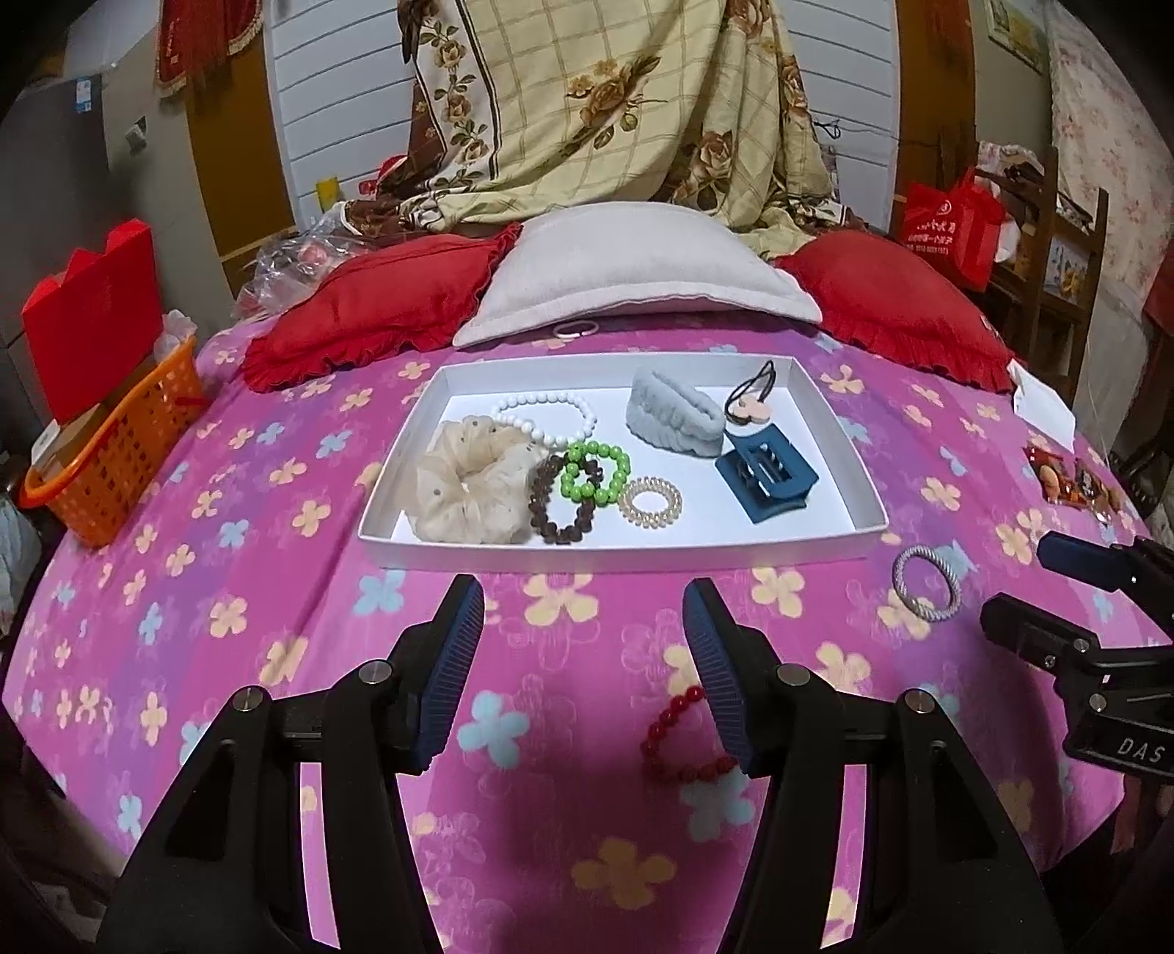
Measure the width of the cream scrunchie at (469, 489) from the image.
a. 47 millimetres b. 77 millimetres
b. 77 millimetres
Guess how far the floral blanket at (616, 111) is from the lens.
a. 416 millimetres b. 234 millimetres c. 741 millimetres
c. 741 millimetres
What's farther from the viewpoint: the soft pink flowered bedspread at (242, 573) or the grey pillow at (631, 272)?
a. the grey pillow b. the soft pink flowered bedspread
a. the grey pillow
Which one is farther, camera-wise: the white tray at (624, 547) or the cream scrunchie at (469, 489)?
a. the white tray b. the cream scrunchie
b. the cream scrunchie
